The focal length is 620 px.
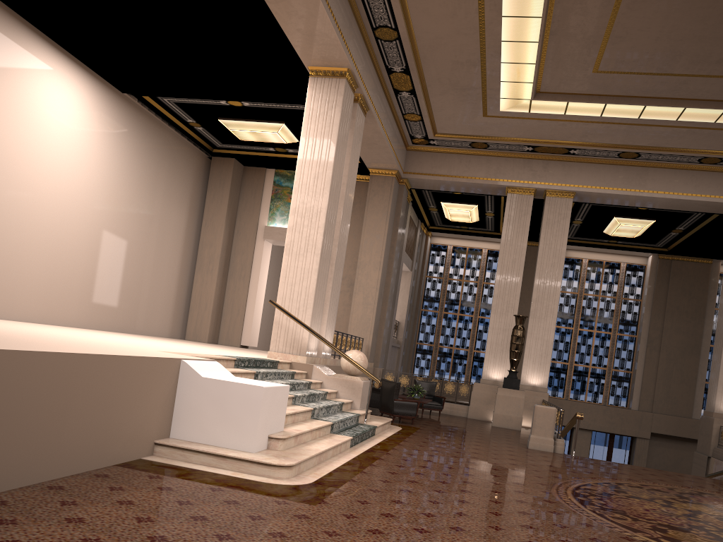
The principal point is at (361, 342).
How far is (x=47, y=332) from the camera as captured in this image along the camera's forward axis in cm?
820

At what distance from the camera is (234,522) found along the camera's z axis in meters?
4.27

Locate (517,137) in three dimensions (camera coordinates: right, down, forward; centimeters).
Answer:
(396, -522, 1584)

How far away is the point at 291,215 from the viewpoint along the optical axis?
1135 cm

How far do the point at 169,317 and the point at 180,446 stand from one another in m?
12.0

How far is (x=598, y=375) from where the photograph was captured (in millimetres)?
23158

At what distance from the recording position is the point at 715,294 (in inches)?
864

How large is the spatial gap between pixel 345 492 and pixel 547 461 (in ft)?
17.5

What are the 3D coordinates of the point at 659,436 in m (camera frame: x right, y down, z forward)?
(10.69, 3.37, 22.29)

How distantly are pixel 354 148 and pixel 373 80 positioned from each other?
1606 mm

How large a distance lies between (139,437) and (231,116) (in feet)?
36.9

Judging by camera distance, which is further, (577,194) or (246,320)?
(246,320)

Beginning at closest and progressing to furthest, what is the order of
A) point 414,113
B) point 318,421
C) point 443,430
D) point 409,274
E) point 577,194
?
point 318,421 → point 443,430 → point 414,113 → point 577,194 → point 409,274

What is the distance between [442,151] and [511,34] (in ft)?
19.9

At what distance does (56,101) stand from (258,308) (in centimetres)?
797

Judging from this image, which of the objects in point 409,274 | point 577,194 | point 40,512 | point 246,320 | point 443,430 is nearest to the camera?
point 40,512

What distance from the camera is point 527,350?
16.6m

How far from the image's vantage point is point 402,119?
15.5 metres

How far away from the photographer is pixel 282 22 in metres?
9.94

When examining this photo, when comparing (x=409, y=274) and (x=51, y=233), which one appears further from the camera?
(x=409, y=274)

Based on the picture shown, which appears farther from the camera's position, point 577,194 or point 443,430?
point 577,194

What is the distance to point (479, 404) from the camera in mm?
16514

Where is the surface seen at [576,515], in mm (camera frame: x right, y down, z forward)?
(2110, 1700, 6106)
